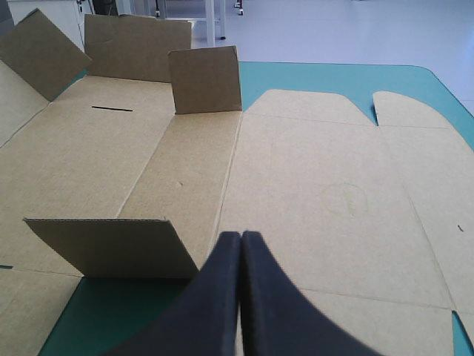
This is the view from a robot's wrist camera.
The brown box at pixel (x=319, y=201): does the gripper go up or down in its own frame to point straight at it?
down
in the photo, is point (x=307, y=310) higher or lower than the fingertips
lower
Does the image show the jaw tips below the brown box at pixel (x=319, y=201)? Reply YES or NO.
YES
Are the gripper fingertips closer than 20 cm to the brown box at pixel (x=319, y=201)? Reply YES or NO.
NO
